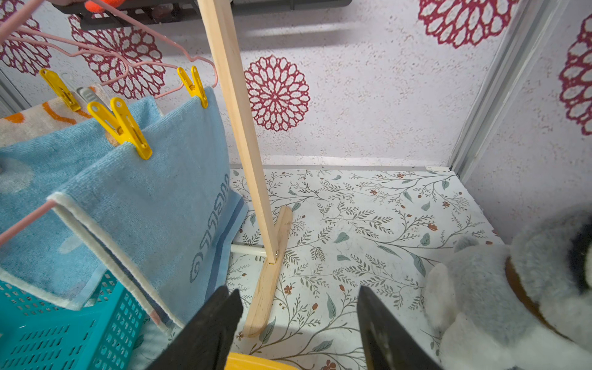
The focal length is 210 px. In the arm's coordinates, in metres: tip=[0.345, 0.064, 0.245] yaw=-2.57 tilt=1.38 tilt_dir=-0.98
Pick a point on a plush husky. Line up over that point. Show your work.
Plush husky: at (512, 288)
Going straight down, the gripper lands: below the image
Error right in the image ≈ 0.194 m
Error up in the image ≈ 0.054 m
Image right, in the arm's axes = (cos(yaw), sin(yaw)) = (cos(-2.57), sin(-2.57)) = (-0.841, -0.541)
Image up, in the arm's axes = (-sin(yaw), cos(yaw)) = (0.541, -0.841)
Move = error right × image right + error up × image up = 0.194 × (-0.841, -0.541) + 0.054 × (0.541, -0.841) = (-0.134, -0.150) m
Target = tip + move = (0.345, 0.064) + (-0.134, -0.150) = (0.211, -0.086) m
Length of the move = √((-0.134)² + (-0.150)²) = 0.201 m
Lined up to begin with (within 0.02 m)? 0.201 ≥ 0.02, so no
